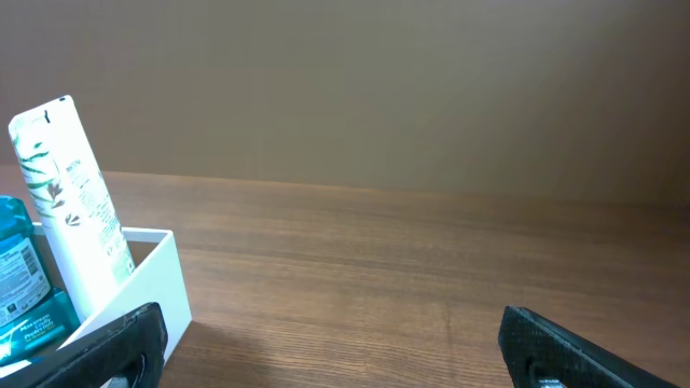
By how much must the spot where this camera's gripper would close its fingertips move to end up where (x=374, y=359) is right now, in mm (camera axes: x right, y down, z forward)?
(29, 111, 210)

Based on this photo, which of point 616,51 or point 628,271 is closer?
point 628,271

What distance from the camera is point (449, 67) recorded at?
0.526 meters

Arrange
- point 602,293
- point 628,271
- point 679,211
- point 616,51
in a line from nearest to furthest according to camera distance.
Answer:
point 602,293 < point 628,271 < point 616,51 < point 679,211

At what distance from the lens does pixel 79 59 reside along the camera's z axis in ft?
1.909

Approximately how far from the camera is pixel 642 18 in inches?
18.60

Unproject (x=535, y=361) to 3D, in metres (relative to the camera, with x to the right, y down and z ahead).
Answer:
(0.045, 0.039, 0.080)

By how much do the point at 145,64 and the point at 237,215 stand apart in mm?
301

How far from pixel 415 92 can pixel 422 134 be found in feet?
0.228

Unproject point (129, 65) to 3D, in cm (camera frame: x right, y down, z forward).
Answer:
(-35.2, -21.3, 57.6)

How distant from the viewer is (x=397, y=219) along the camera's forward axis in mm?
532

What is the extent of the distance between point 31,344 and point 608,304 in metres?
0.540

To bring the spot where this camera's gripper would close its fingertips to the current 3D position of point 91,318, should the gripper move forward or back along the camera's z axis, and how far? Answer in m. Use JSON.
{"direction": "forward", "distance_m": 0.111}

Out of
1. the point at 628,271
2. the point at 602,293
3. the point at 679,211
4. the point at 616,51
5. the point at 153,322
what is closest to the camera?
the point at 153,322

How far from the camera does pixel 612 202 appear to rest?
595 mm

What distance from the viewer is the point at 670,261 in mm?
446

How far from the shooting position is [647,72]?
500mm

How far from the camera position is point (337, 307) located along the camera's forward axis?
1.184ft

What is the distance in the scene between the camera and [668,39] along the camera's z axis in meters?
0.480

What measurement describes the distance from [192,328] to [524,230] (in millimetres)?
453

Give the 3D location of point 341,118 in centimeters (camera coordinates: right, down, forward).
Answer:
(-0.1, -12.4, 57.9)

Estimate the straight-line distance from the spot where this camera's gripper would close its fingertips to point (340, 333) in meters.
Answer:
0.255

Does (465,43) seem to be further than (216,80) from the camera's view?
No

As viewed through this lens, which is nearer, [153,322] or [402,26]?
[153,322]

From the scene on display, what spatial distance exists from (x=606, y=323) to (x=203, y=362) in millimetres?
388

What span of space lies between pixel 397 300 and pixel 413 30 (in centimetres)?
37.9

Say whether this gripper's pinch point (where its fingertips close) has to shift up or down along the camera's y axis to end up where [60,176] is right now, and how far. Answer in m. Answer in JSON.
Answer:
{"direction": "up", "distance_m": 0.046}
